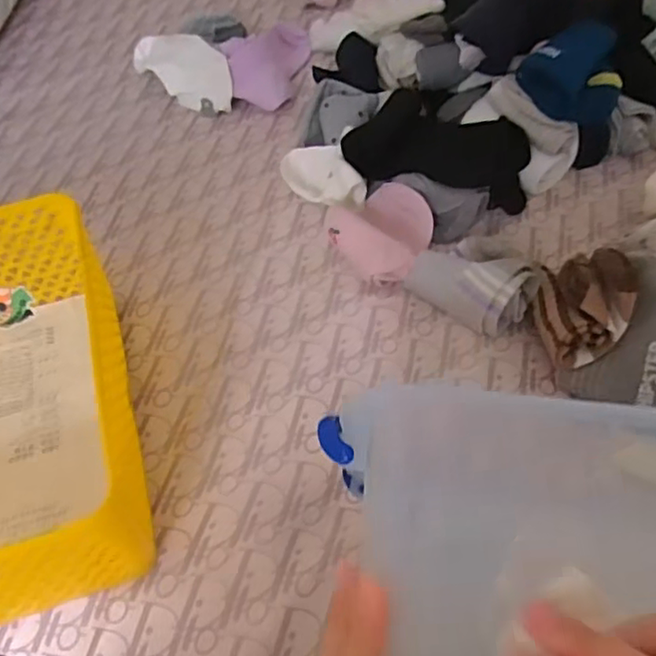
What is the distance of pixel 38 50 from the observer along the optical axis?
2.488ft

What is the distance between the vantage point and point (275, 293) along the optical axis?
54.9 centimetres

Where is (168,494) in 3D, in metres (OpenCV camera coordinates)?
(-0.115, 0.120, 0.456)

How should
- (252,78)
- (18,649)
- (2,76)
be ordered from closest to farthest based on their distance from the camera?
(18,649) → (252,78) → (2,76)

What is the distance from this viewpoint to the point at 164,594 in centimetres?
41.8

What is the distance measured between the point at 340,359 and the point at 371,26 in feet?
1.19

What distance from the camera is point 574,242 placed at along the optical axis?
1.826 feet

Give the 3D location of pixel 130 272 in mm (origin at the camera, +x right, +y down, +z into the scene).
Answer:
(-180, -51, 574)

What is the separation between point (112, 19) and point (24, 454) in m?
0.57

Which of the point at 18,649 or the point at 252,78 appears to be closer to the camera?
the point at 18,649

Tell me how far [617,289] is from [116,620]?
40.5 cm

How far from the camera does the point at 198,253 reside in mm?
580

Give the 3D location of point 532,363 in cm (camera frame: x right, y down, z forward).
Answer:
(16.2, 2.8, 49.9)

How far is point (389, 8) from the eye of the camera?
0.63m

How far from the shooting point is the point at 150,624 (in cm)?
41.0

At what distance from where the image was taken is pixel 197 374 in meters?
0.51

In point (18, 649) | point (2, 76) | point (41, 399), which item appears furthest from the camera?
point (2, 76)

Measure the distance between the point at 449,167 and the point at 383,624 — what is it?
41.7 centimetres

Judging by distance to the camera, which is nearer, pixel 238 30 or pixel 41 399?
pixel 41 399

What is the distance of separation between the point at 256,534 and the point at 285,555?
0.083 ft

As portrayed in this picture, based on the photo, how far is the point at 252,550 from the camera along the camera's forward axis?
0.43 metres

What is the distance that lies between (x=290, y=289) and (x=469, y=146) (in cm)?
20.8

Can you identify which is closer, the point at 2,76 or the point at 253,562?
the point at 253,562
